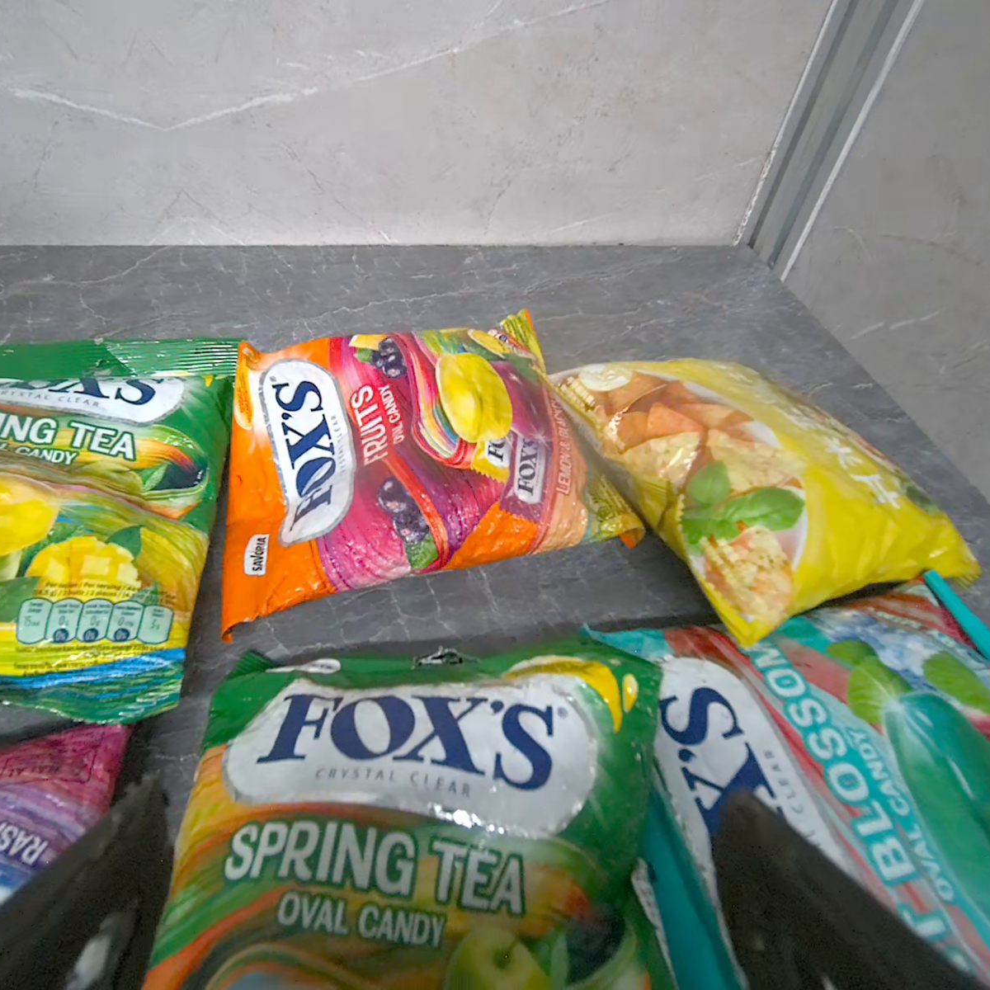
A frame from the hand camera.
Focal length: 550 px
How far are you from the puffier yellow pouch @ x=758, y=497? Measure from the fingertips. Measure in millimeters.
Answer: 145 mm
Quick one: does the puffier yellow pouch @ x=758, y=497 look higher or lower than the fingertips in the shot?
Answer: higher
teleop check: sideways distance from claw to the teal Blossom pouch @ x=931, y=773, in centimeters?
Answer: 13.2 cm to the right
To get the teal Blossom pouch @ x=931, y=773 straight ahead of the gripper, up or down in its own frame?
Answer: down
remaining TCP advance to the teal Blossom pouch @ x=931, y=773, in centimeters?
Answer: 3.8 cm
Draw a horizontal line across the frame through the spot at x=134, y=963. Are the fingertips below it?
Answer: no
